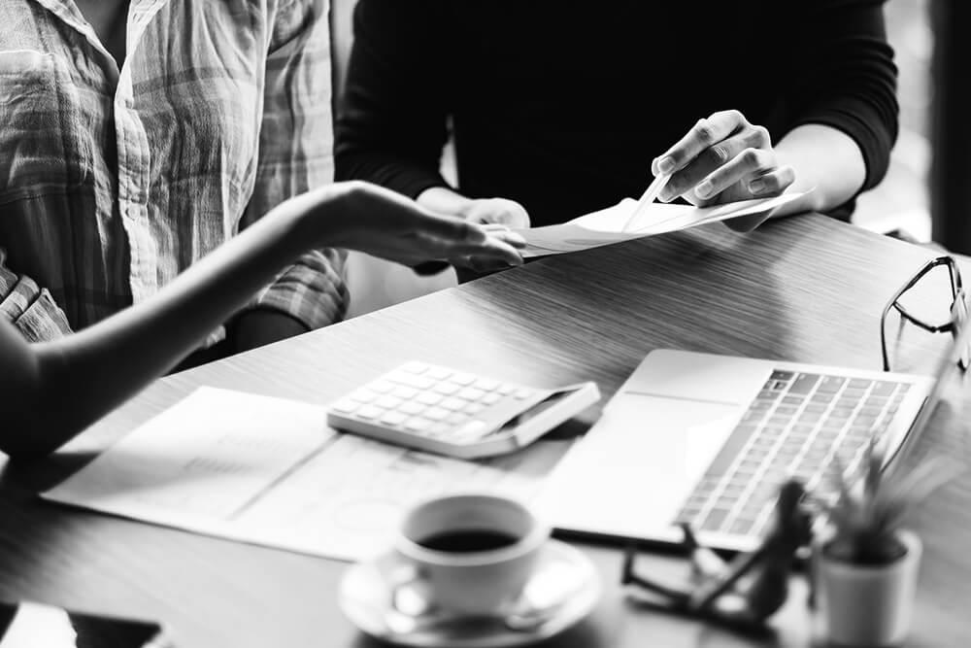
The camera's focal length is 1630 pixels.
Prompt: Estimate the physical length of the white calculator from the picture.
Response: 18.2 centimeters

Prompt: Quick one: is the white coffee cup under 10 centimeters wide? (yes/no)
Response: yes

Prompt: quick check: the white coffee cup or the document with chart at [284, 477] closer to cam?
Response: the white coffee cup

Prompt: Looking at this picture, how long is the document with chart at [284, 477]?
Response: 32.1 centimeters

